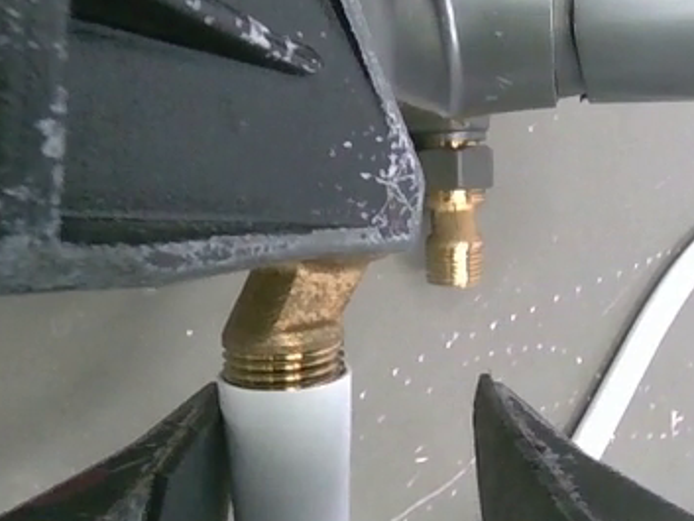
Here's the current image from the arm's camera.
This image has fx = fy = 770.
does the camera sit more than 11 cm from the surface at <659, 0>
Reply YES or NO. YES.
Can you see whether the surface at <219, 234> or the surface at <146, 309> is farther from the camera? Of the surface at <219, 234> and the surface at <146, 309>, the one sitting further away is the surface at <146, 309>.
i need the depth for the surface at <56, 449>
Give it in cm. The distance from the camera to the surface at <56, 449> is 20.6 cm.
How far from the surface at <374, 57> is the surface at <659, 0> (cm)? Measured in 3D, the distance from the surface at <659, 0> to the surface at <374, 57> is 8.8 cm.
